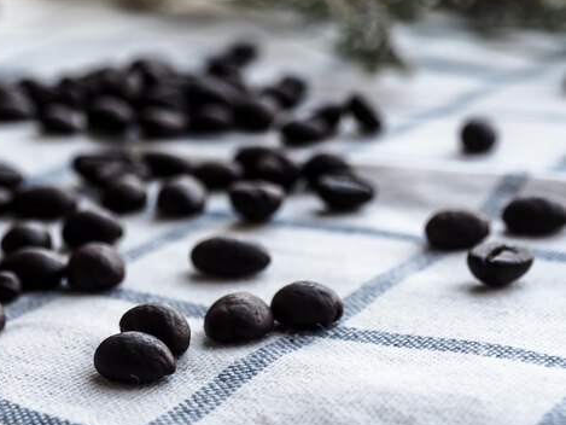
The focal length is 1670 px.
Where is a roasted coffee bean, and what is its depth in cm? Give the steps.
Position in the image: (134, 359)
Endpoints: (94, 356), (174, 361)
Apparent span = √((174 − 94)² + (361 − 356)²) = 80 px
Actual span ≈ 1.1 cm
Depth = focal length × actual span / apparent span = 1670 × 1.1 / 80 = 23.0 cm
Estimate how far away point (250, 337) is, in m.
0.24
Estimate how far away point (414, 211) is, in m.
0.30
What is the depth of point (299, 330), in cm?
24.1
